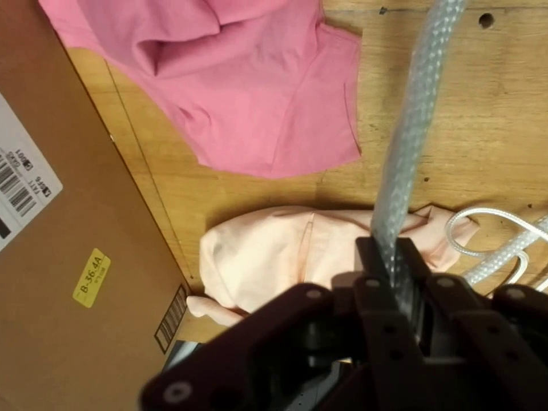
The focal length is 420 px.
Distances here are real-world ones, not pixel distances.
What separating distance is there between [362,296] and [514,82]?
0.258 m

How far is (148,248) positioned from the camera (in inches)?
18.34

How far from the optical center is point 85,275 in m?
0.379

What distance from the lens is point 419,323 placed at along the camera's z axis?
0.422 ft

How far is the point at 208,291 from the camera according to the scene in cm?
51.3

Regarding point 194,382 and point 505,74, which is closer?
point 194,382

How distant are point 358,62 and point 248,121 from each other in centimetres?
10.5

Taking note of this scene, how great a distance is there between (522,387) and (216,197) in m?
0.384

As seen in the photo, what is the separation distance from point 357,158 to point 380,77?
0.072 m

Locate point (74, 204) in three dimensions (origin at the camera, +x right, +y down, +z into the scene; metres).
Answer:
(-0.167, -0.001, 0.369)

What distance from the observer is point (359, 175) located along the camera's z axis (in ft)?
1.241

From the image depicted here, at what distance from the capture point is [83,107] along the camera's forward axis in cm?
38.6

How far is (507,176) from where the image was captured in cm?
34.0

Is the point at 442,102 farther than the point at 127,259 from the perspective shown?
No

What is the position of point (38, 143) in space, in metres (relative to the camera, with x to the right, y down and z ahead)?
(-0.180, -0.048, 0.338)

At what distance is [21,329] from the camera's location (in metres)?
0.319

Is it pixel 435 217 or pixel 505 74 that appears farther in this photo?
pixel 435 217

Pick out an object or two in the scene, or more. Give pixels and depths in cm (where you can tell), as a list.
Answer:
- long white braided cord (418, 108)
- crumpled pink cloth (262, 103): 34.5 cm
- crumpled pale peach cloth (262, 257): 40.5 cm
